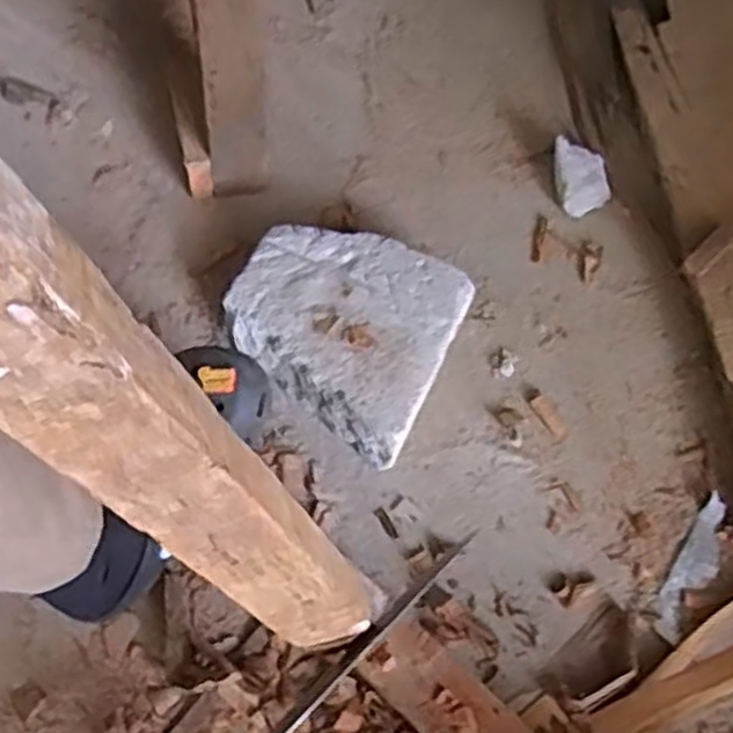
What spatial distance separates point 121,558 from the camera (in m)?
0.66

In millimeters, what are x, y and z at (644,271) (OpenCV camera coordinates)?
(272, -88, 908)

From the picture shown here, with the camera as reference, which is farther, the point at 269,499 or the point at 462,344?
the point at 462,344

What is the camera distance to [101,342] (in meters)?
0.31

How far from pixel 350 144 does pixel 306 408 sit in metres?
0.31

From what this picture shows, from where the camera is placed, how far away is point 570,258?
0.91m

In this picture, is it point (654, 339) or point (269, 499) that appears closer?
point (269, 499)

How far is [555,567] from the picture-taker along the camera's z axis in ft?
2.51

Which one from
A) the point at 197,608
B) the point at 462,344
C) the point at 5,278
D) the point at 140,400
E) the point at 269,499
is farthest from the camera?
the point at 462,344

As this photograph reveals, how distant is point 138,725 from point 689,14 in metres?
0.92

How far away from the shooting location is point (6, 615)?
2.332 ft

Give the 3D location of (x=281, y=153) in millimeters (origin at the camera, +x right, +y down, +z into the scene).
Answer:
(-91, -216, 940)

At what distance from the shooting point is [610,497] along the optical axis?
79.9 cm

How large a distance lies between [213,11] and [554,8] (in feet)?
1.53

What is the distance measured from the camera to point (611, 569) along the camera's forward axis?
766 mm

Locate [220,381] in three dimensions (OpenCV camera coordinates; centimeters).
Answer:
(-11.5, 1.4, 67.8)

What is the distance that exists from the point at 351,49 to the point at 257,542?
0.72 meters

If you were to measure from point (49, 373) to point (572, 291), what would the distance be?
0.67 meters

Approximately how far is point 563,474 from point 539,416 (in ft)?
0.20

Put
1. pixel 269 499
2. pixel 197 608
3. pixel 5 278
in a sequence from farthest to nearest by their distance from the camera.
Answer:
pixel 197 608
pixel 269 499
pixel 5 278

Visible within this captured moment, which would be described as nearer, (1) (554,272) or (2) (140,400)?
(2) (140,400)

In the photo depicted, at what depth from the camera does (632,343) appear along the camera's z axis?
2.875 ft

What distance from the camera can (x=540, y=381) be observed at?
33.33 inches
